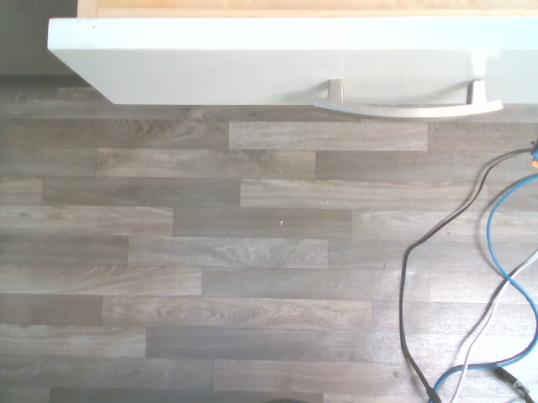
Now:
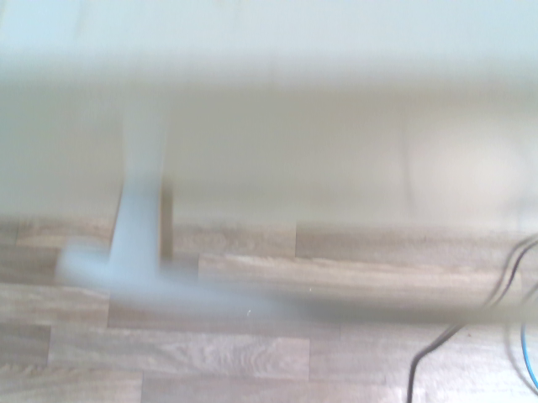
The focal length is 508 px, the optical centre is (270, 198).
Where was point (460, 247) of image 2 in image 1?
[441, 167]
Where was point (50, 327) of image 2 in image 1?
[127, 237]
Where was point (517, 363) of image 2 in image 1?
[484, 251]
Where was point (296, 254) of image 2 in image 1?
[316, 177]
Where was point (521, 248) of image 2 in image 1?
[488, 166]
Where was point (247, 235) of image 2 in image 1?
[277, 163]
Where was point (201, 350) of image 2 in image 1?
[245, 250]
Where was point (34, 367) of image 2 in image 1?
[117, 267]
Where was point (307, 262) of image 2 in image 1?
[324, 182]
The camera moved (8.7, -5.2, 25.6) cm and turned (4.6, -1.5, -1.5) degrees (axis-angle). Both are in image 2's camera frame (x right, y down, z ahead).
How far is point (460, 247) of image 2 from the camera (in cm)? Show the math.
In image 1: (441, 167)
Lens distortion: small
With the camera's turn undone = (441, 167) rotated by (-4.6, 1.5, 1.5) degrees = (456, 212)
Disparity in y = 212 - 247 = -35 px
Pixels from centre = 212 - 198 = 14 px
Depth = (focal length * move down - pixels from centre * move ahead) / disparity = (508 * (-5.2) - 14 * 25.6) / (-35) = (-2641.6 - 358.4) / (-35) = -3000 / (-35) = 85.7 cm
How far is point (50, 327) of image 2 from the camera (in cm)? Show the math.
In image 1: (127, 237)
Lens distortion: small
With the camera's turn undone = (127, 237) rotated by (-4.6, 1.5, 1.5) degrees = (139, 274)
Disparity in x = 139 - 50 = 89 px
Pixels from centre = 139 - 270 = -131 px
Depth = (focal length * move right - pixels from centre * move ahead) / disparity = (508 * 8.7 - (-131) * 25.6) / 89 = (4419.6 - (-3353.6)) / 89 = 7773.2 / 89 = 87.3 cm
